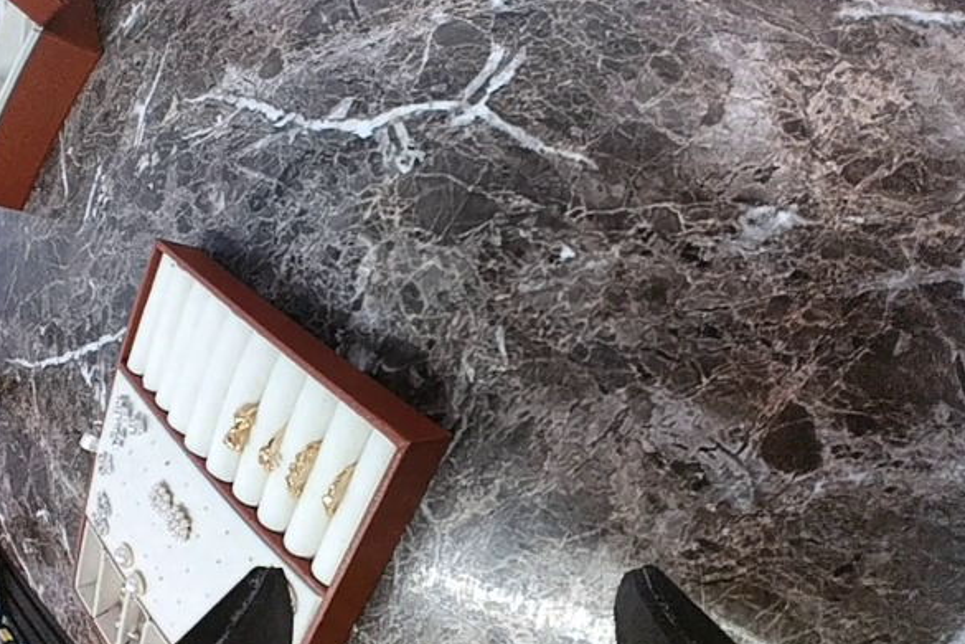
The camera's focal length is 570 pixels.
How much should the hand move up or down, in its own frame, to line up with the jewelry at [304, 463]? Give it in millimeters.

Down: 24 mm.

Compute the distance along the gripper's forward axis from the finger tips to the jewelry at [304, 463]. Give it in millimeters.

Approximately 65 mm.

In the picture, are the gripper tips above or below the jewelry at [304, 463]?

Below.

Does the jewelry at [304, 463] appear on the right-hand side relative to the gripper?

No

